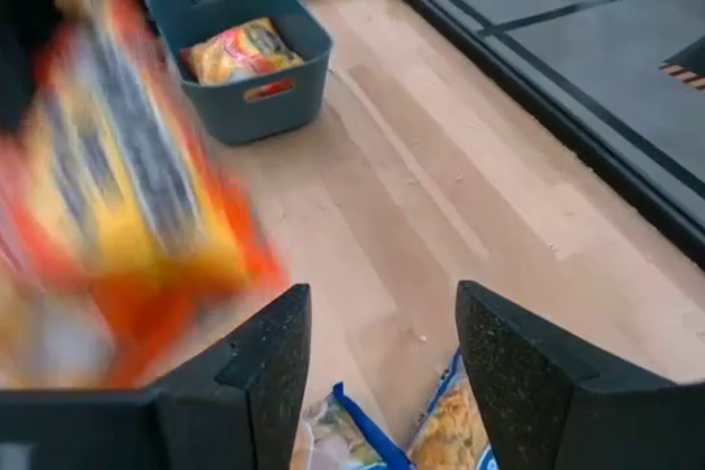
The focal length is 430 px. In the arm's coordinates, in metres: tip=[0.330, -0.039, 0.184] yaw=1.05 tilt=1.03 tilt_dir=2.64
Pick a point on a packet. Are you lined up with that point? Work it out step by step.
Packet: at (449, 445)
Where the gripper would land, going straight down: (369, 449)
Gap right in the image ≈ 0.042 m
Gap up in the image ≈ -0.003 m
Image right, in the arm's axes = (cos(yaw), sin(yaw)) = (cos(1.05), sin(1.05)) = (0.498, 0.867)
Image up, in the arm's axes = (-sin(yaw), cos(yaw)) = (-0.867, 0.498)
Move = gap right · image right + gap up · image up = 0.042 · (0.498, 0.867) + (-0.003) · (-0.867, 0.498) = (0.024, 0.035) m
Target = tip + move = (0.330, -0.039) + (0.024, 0.035) = (0.354, -0.004) m
Length of the move = √(0.024² + 0.035²) = 0.042 m
Lined up (within 0.02 m)? 0.042 ≥ 0.02, so no
